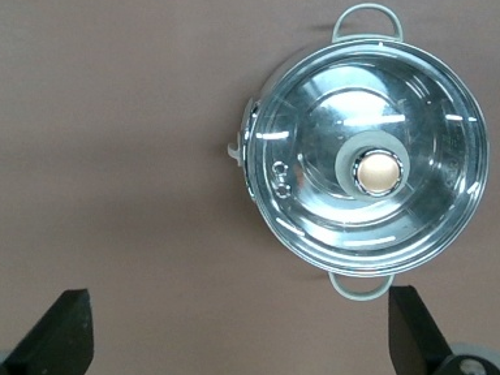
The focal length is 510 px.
(1) Project the fingertip-to-pot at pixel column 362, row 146 vector onto the approach axis: how long is it?
Solution: 306 mm
(2) By how much, and which way, is the pot off to the side of the gripper?
Solution: 96 mm right
